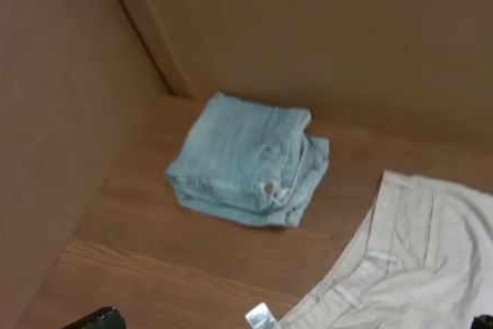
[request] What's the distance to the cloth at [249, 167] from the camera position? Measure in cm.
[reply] Approximately 66.9 centimetres.
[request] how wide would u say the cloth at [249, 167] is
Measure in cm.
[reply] Approximately 27.4 centimetres.
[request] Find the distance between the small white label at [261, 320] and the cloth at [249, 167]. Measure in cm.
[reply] Approximately 27.2 centimetres.
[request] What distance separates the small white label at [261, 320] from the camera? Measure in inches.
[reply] Approximately 22.5 inches.
